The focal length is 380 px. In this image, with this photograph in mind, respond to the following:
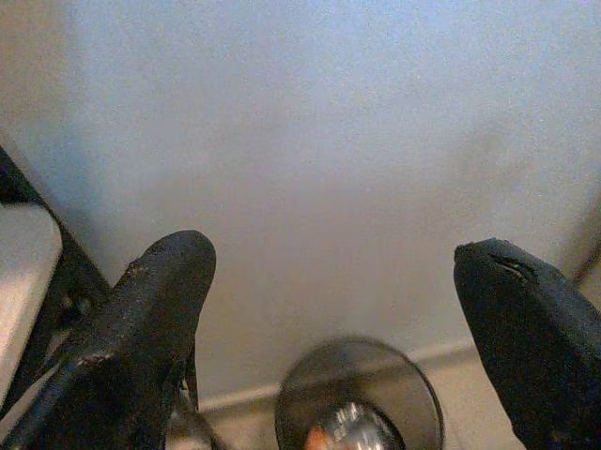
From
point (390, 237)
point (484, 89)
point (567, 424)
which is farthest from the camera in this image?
point (390, 237)

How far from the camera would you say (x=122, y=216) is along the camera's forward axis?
1.379 feet

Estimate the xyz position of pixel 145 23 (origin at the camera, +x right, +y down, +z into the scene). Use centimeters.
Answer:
(-12.3, -15.6, 29.6)

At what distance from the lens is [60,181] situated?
0.377 meters

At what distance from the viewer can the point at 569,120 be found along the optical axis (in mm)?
445

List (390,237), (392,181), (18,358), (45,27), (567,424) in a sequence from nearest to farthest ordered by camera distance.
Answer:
(567,424)
(18,358)
(45,27)
(392,181)
(390,237)

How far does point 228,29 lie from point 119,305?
0.301 metres

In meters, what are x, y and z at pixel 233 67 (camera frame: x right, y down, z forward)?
(-0.061, -0.137, 0.331)

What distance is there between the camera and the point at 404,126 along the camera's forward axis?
16.03 inches

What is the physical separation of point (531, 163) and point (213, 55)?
40.2cm

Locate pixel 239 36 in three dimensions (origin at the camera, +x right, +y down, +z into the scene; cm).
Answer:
(-5.3, -15.6, 31.5)

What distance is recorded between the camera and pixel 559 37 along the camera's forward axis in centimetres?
37.0

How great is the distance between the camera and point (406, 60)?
1.171 feet

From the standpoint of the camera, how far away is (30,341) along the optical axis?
26.8 centimetres

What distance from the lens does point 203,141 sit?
1.227 feet

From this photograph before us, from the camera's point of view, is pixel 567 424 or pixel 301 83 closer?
pixel 567 424

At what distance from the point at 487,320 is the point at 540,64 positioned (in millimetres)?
406

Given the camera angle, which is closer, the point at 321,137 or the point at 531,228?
the point at 321,137

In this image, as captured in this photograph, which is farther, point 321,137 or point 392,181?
point 392,181

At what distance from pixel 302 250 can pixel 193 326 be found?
43.2 cm

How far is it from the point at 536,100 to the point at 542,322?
1.432 feet

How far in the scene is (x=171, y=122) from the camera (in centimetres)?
35.5

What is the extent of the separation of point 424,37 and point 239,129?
0.191 metres
